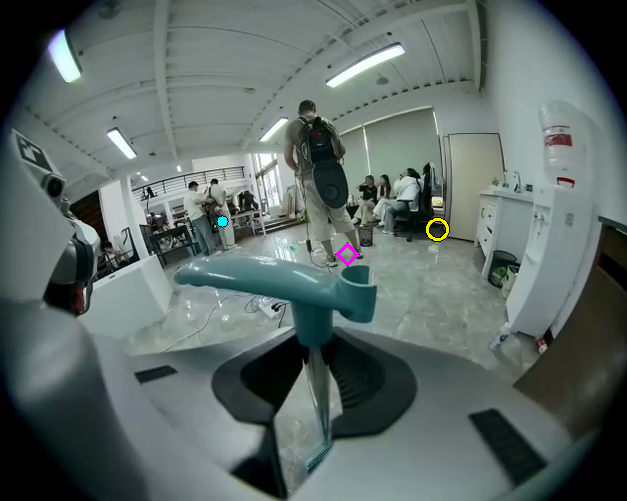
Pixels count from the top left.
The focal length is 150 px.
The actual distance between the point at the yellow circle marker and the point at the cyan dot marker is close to 4.6 m.
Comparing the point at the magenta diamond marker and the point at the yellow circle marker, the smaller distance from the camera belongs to the point at the magenta diamond marker.
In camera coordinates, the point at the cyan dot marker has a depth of 2.9 m.
